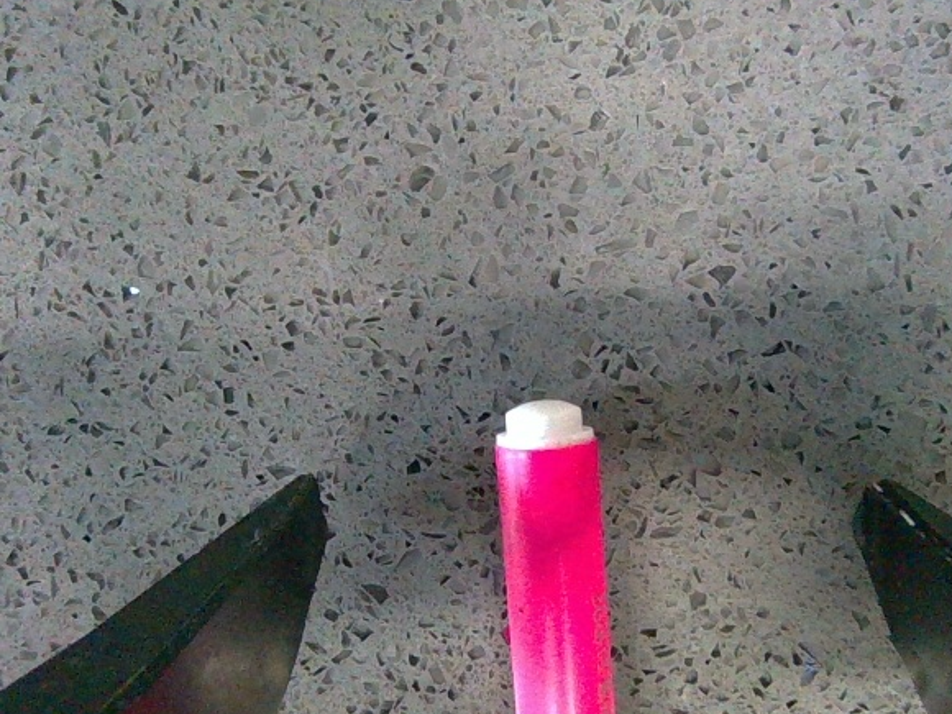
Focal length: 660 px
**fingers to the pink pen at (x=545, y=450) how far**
1.2 centimeters

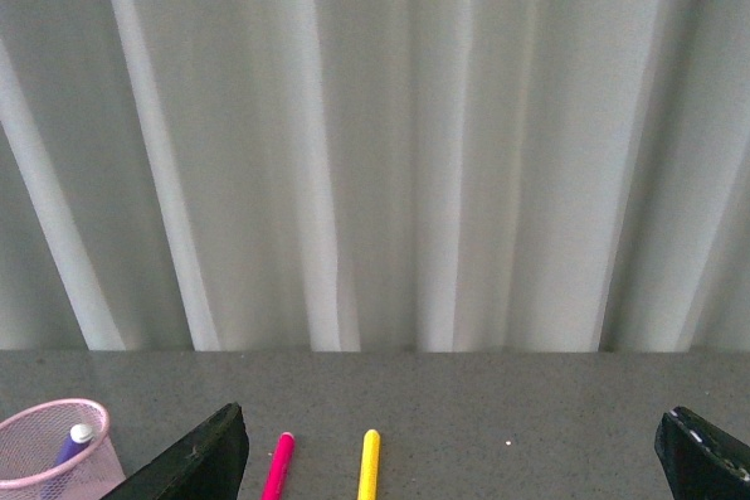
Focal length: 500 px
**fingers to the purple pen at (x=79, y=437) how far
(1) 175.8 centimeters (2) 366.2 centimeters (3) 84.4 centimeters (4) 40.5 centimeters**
(4)

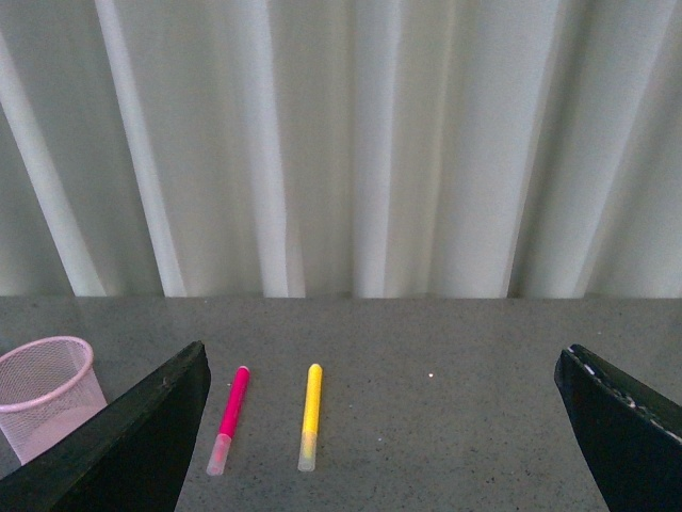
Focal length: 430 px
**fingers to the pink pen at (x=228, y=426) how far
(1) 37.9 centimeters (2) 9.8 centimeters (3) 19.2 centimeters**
(1)

